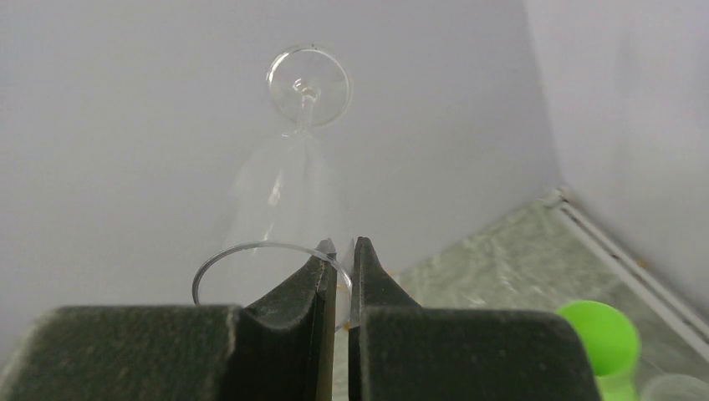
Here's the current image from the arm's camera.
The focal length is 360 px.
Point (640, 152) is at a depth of 447 mm.
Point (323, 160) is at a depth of 585 mm.
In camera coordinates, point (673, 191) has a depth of 431 mm.
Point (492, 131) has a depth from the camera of 617 mm.
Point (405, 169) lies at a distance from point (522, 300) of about 297 mm.
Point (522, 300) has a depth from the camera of 610 mm.
